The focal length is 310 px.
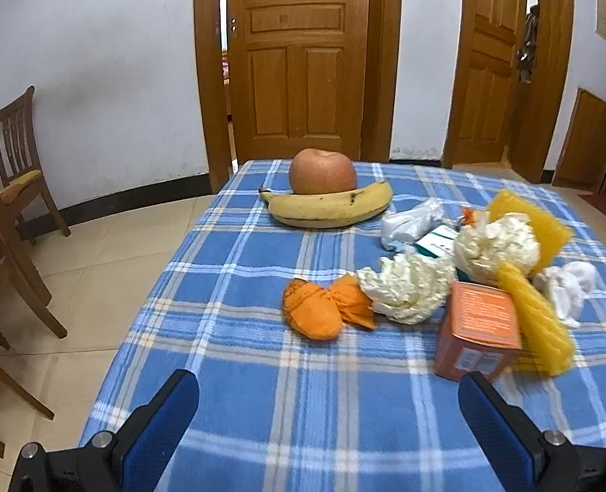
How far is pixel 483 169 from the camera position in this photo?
198.7 centimetres

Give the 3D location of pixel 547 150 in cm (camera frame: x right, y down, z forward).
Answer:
(179.7, -80.2, 170.9)

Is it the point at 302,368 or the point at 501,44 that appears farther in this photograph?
the point at 501,44

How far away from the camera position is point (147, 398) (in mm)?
170

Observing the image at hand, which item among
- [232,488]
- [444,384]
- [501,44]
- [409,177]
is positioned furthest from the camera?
[501,44]

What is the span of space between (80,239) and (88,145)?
20.36 inches

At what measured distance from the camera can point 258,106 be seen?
174.7 centimetres

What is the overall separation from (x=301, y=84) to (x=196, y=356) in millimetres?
1773

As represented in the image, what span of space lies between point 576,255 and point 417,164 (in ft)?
5.14

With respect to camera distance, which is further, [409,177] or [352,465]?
[409,177]

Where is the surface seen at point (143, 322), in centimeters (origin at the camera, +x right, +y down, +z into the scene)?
(-13.2, 5.9, 22.4)

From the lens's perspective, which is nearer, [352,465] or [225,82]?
[352,465]

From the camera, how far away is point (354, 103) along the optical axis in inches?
65.32

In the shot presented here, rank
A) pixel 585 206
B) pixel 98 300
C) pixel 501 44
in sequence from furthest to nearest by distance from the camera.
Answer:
1. pixel 585 206
2. pixel 501 44
3. pixel 98 300

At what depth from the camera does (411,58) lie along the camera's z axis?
1327 millimetres

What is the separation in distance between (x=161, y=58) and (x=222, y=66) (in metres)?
0.33

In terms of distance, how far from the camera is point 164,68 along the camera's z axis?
1.20 m

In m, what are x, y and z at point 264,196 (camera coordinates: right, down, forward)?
(-0.046, -0.059, 0.363)

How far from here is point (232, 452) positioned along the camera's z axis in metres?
0.14

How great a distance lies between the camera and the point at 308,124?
1.79 m

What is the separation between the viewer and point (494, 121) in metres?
1.92

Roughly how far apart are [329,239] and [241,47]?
5.706ft

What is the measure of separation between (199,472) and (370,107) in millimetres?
1759
